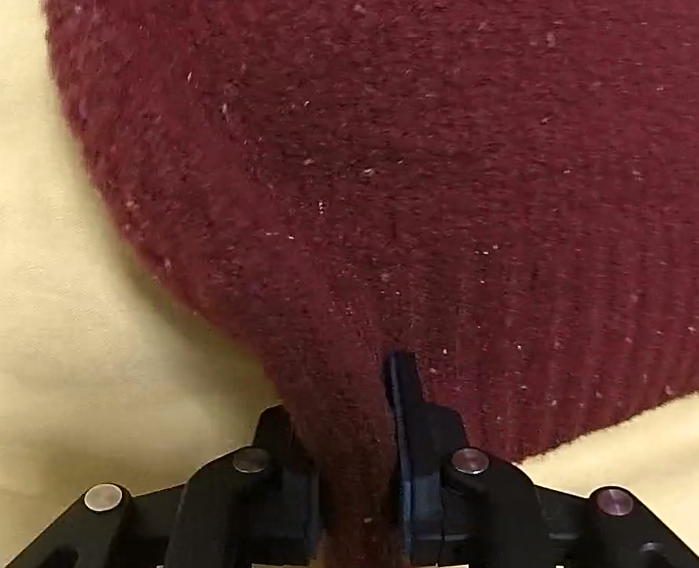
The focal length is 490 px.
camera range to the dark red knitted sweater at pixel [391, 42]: 10.0 centimeters
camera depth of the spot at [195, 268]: 8.6 centimeters
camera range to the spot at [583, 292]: 11.8 centimeters
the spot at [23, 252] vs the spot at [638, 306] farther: the spot at [638, 306]
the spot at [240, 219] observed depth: 8.7 centimeters
